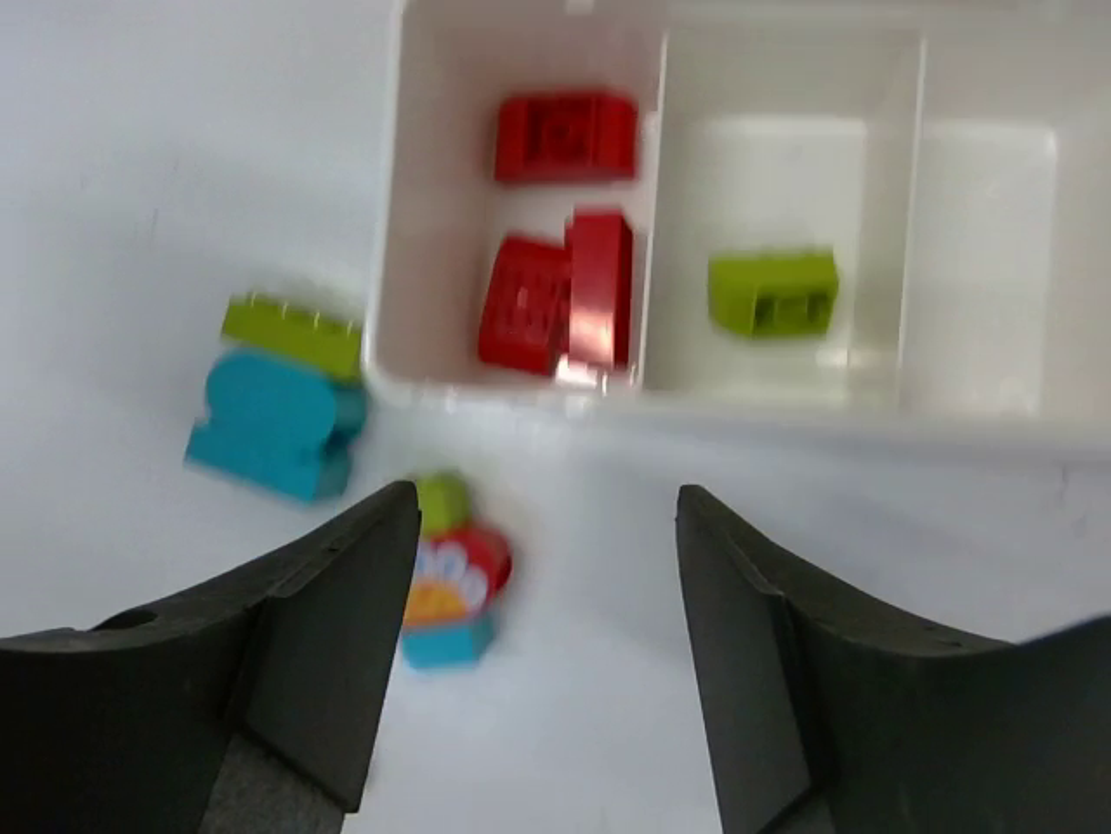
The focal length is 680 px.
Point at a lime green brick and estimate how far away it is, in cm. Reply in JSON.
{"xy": [766, 294], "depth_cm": 26.1}
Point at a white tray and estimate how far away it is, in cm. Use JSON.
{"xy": [993, 120], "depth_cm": 28.3}
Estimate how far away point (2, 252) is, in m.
0.35
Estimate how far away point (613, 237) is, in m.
0.27
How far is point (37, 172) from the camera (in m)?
0.34
